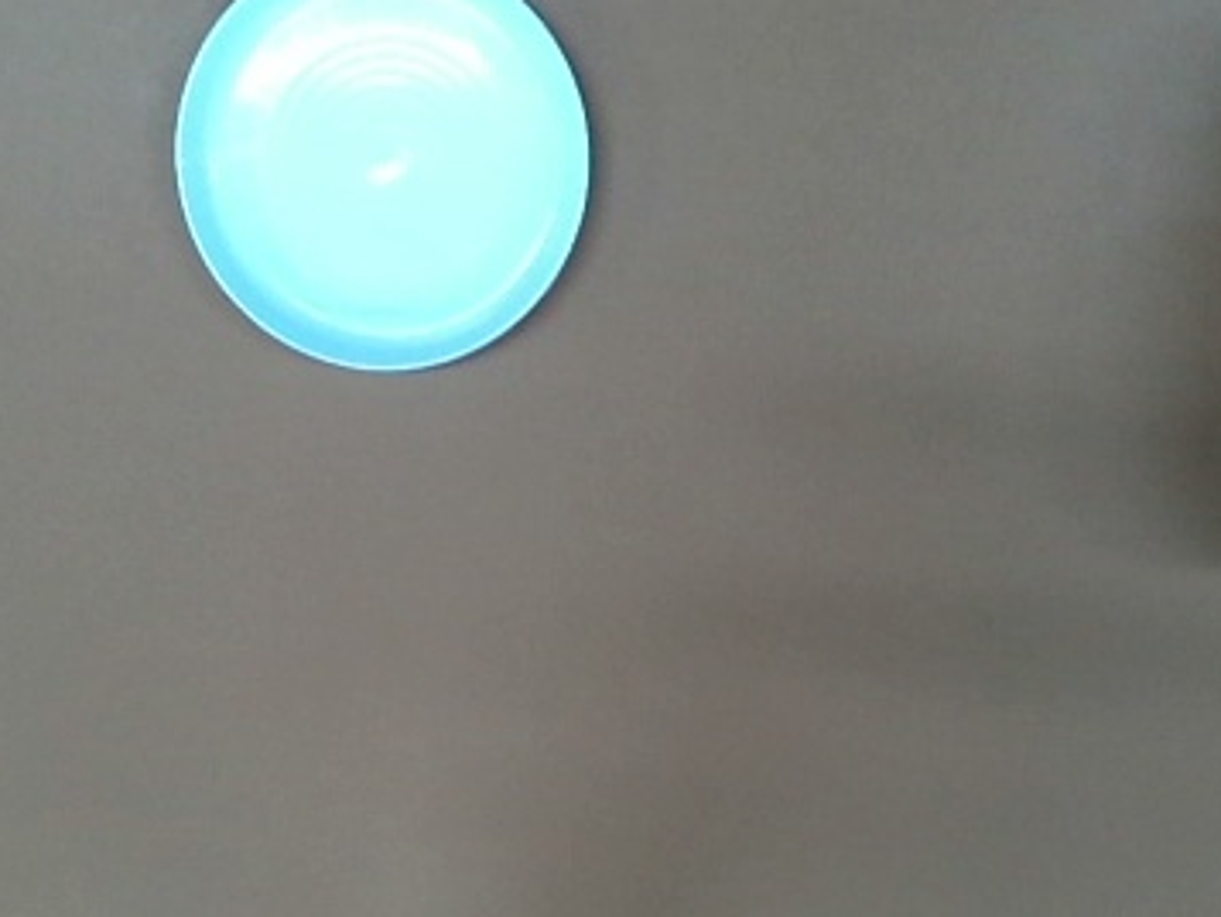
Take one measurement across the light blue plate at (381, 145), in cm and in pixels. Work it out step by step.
True size ≈ 18.4 cm
Edge pixels: (176, 155), (586, 155)
Apparent size = 586 - 176 = 410 px
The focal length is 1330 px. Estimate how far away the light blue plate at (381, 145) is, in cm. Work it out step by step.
Distance from the camera = focal length · true size / apparent size = 1330 · 18.4 / 410 = 59.7 cm
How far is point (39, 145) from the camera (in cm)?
61.3
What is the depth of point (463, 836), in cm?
69.2
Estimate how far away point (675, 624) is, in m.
0.658
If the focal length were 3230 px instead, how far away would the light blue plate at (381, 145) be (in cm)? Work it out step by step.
Distance from the camera = focal length · true size / apparent size = 3230 · 18.4 / 410 = 145.0 cm
